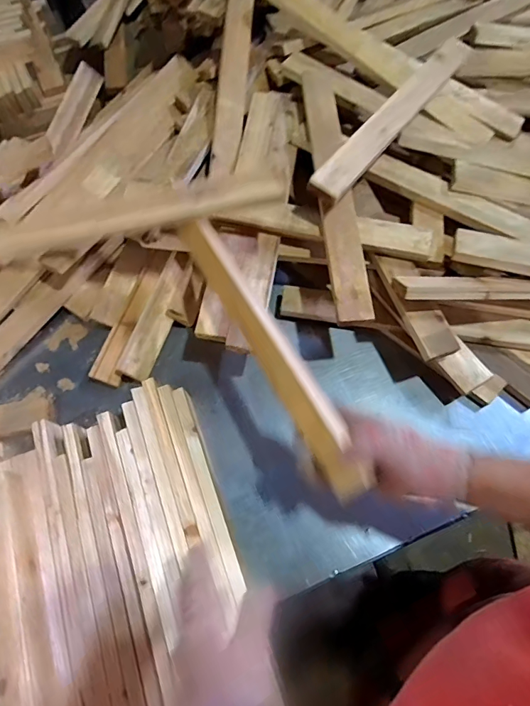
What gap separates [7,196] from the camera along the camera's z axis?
818mm

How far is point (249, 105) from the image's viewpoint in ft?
2.542

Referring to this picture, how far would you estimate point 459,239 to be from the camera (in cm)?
63.6

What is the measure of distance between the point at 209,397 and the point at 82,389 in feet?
0.711

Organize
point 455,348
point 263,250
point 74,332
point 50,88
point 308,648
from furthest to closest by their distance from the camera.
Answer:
point 308,648
point 50,88
point 74,332
point 263,250
point 455,348

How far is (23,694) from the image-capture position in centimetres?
43.8

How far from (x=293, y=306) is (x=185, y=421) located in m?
0.262

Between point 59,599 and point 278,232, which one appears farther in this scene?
point 278,232

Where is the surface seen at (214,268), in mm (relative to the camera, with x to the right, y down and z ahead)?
(-69, -116, 566)

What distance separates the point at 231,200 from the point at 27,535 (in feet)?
1.702

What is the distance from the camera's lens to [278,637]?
3.609 ft

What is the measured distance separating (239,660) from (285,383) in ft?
0.873

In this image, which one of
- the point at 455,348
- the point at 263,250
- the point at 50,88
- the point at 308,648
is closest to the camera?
the point at 455,348

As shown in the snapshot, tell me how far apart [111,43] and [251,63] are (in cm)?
51.4

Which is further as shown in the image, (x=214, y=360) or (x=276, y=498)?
(x=214, y=360)

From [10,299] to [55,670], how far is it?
563 mm

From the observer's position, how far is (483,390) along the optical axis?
2.127ft

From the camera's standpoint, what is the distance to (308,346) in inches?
27.57

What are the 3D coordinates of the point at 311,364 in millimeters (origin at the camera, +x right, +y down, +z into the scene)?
(78, 20, 689)

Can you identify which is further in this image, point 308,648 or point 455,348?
point 308,648

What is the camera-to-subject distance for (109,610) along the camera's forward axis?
0.511 metres

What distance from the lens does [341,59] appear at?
2.707 ft

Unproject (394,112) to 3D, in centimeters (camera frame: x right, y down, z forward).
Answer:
(21.7, -40.2, 68.8)
